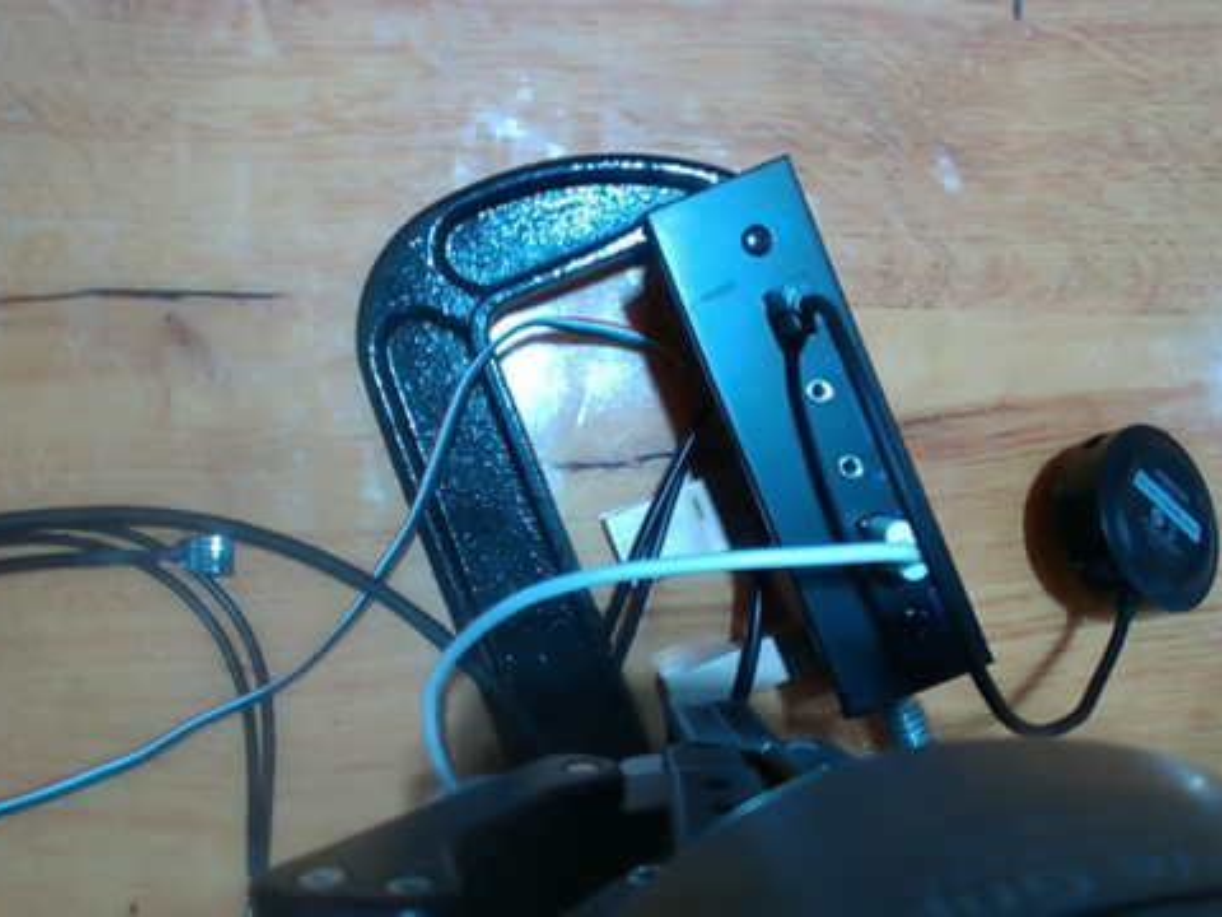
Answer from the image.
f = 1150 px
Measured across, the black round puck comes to 5.1 cm.
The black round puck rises 4.1 cm from the table.
